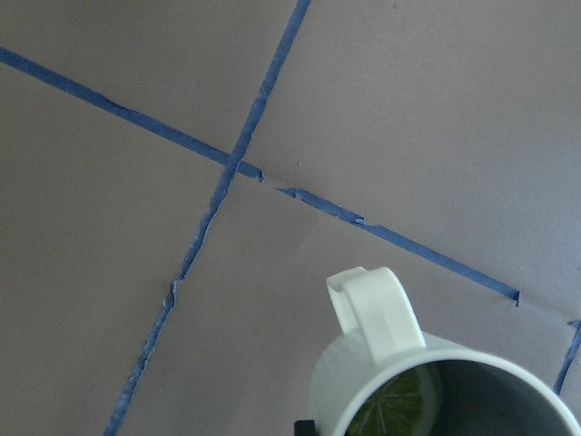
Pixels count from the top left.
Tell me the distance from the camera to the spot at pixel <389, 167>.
Approximately 38 centimeters.
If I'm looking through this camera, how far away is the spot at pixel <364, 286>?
I'd say 16 centimeters.
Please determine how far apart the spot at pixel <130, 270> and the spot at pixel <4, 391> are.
13 centimeters or so.
